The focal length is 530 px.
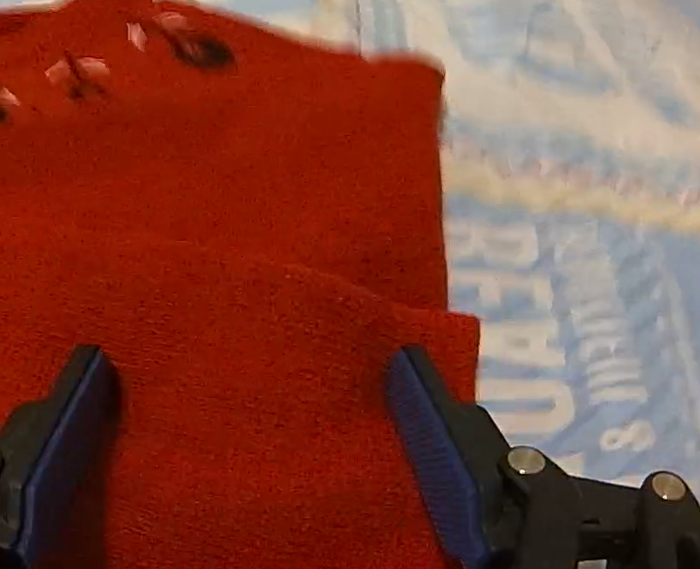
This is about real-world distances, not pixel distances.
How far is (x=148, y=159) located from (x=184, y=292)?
0.056m

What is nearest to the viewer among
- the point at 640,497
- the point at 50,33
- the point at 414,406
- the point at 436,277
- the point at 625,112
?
the point at 640,497

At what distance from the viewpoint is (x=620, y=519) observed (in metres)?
0.074

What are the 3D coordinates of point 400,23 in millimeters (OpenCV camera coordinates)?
(29, -126, 236)

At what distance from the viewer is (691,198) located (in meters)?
0.203

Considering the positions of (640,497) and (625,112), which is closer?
(640,497)

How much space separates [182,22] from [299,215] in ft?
0.415

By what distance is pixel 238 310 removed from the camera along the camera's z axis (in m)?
0.114

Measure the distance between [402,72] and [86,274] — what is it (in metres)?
0.128

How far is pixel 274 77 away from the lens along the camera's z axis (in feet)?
0.580

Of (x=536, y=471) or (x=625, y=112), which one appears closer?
(x=536, y=471)

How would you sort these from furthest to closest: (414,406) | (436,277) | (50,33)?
(50,33) → (436,277) → (414,406)

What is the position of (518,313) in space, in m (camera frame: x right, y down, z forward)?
(0.053, 0.010, 0.159)

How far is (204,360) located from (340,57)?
13.5 centimetres

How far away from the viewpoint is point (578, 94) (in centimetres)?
23.1

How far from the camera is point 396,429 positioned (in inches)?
4.32

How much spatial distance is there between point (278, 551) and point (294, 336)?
0.150ft

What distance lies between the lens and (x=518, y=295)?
16.3cm

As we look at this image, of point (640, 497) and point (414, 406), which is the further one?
point (414, 406)

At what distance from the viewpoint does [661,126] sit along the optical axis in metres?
0.231

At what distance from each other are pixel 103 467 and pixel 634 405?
0.144m

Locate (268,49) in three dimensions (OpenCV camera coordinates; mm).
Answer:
(-31, -95, 196)

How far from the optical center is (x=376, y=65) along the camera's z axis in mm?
179
